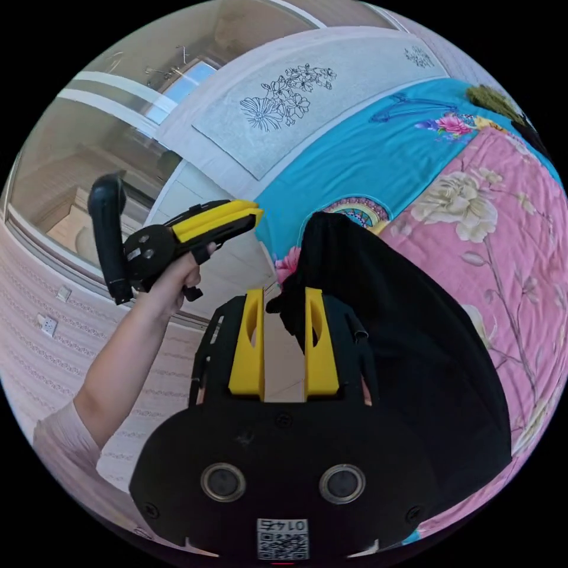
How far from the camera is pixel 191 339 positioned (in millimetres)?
1268

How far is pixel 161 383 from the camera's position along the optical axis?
843 mm

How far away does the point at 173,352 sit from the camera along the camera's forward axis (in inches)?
41.60

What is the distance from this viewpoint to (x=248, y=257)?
116.8 cm

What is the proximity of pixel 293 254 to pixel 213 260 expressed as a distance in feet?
2.736

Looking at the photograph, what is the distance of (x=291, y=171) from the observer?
1.999 feet

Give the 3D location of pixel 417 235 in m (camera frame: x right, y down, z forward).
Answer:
(0.237, -0.097, 0.229)

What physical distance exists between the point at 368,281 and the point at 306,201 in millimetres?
367

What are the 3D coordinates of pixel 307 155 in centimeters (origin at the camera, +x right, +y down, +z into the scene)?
(9.8, -58.6, 58.2)

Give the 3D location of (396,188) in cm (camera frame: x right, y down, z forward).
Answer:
(27.0, -24.5, 30.1)

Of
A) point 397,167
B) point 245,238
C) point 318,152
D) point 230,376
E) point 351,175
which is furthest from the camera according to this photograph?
point 245,238

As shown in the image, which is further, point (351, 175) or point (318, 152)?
point (318, 152)

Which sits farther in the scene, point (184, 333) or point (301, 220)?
point (184, 333)

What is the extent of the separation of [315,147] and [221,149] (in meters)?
0.415

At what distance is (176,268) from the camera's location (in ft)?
0.496

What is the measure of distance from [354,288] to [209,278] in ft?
3.781

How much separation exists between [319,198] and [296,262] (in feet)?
0.730

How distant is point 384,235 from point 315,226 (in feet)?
0.524

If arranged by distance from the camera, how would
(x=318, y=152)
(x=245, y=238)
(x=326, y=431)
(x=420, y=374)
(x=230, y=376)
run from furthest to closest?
(x=245, y=238), (x=318, y=152), (x=420, y=374), (x=230, y=376), (x=326, y=431)

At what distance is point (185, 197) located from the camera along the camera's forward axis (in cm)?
71.6

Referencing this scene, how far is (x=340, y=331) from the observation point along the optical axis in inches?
3.26

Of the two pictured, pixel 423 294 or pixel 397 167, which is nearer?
pixel 423 294

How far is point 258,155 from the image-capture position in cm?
59.9
